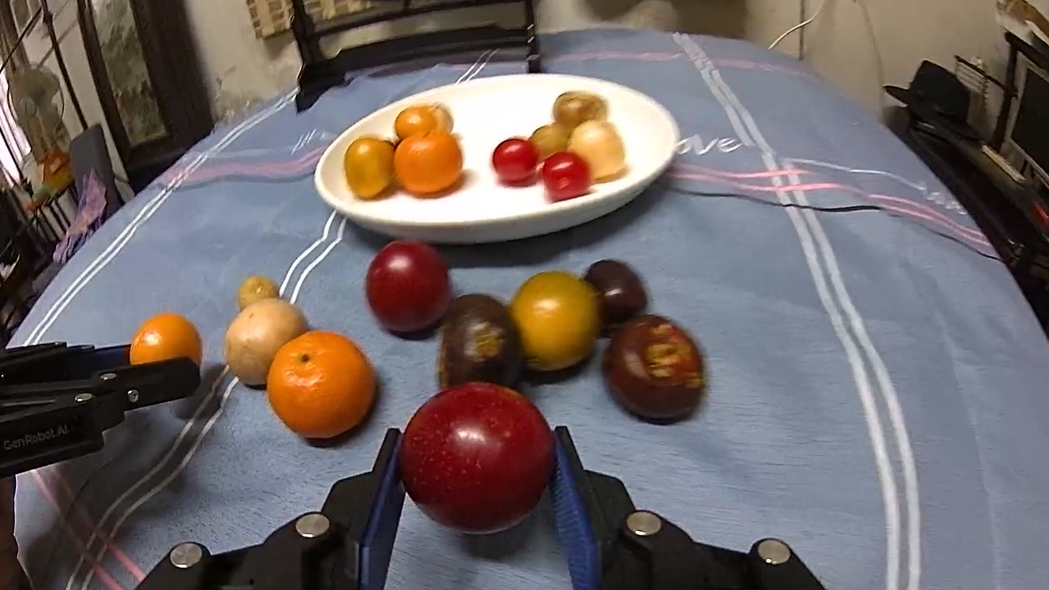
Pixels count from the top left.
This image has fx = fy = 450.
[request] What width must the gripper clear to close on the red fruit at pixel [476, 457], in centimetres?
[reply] 3.7 cm.
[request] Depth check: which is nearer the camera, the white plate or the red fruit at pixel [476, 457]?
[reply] The red fruit.
